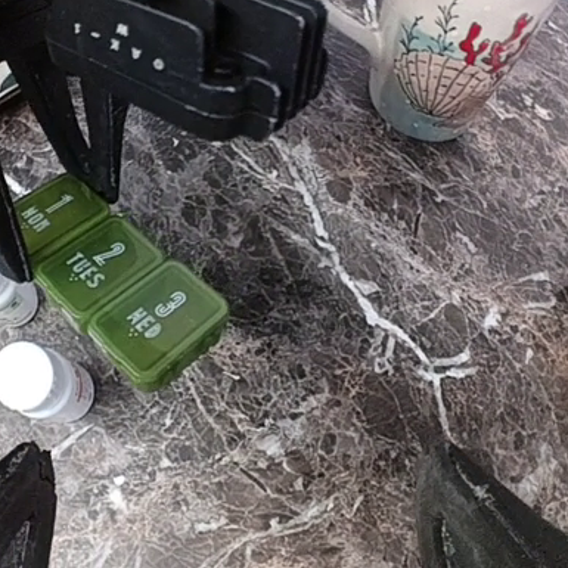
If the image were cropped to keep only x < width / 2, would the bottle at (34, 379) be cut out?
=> no
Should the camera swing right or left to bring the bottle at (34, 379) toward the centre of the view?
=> left
